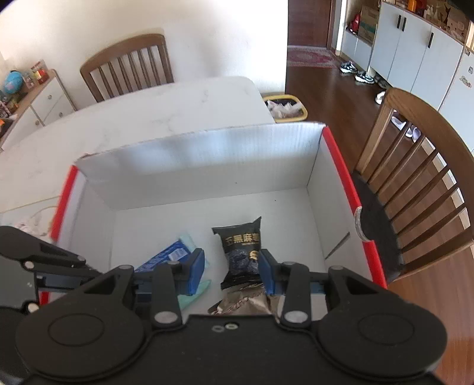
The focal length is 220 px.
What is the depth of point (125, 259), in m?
0.253
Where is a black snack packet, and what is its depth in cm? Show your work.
Position in the image: (240, 240)
Opposite edges: (236, 225), (245, 283)
Apparent size = sqrt((245 - 236)^2 + (283 - 225)^2) = 59 px
Physical size ≈ 6.1 cm
Distance = focal length * physical size / apparent size = 220 * 6.1 / 59 = 22.7 cm
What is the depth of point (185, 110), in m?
0.400
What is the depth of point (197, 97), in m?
0.421
